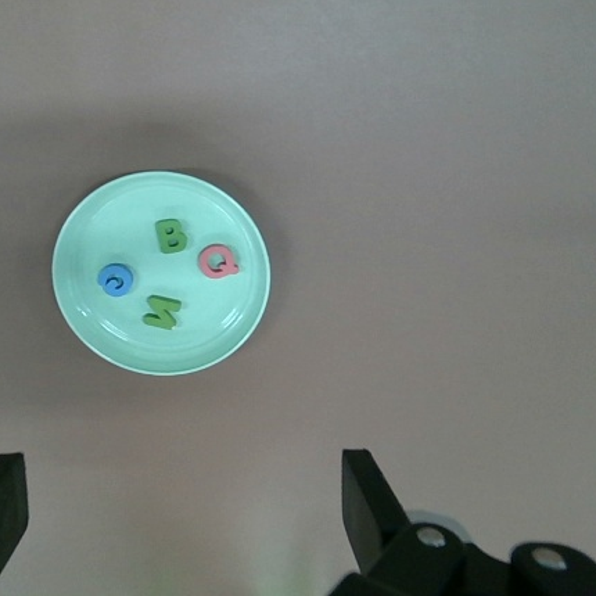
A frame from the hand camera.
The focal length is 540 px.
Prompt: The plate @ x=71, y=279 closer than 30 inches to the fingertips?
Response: Yes

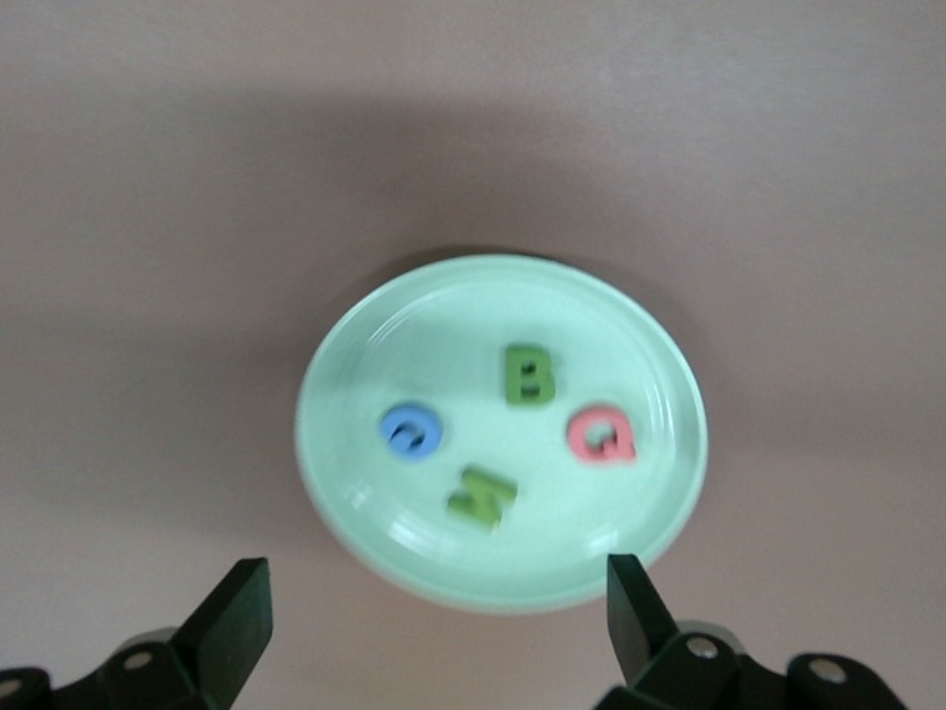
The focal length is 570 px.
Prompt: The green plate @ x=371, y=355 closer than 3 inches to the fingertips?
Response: No

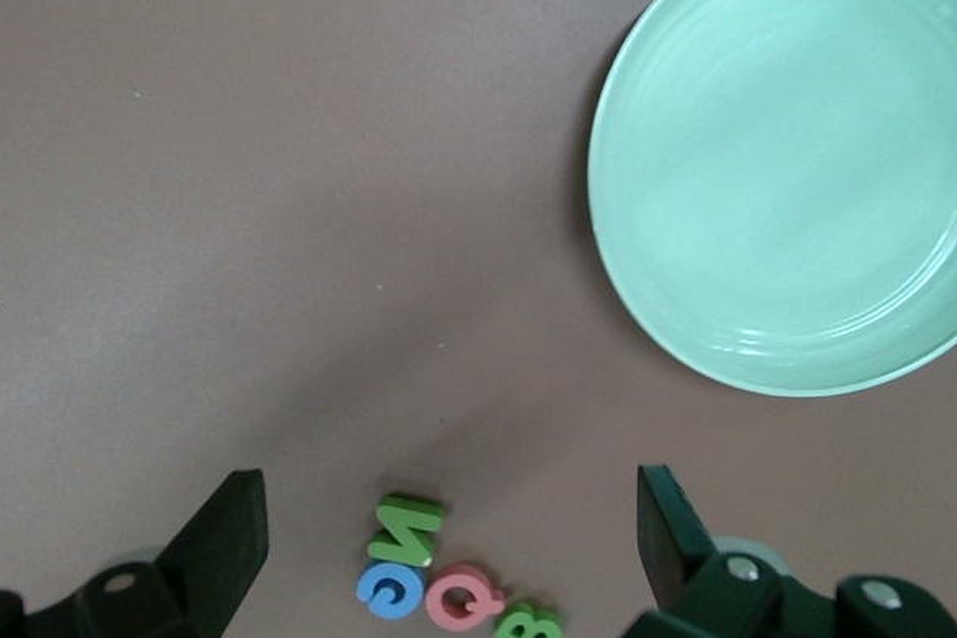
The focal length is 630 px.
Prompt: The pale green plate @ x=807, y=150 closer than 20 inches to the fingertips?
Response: Yes

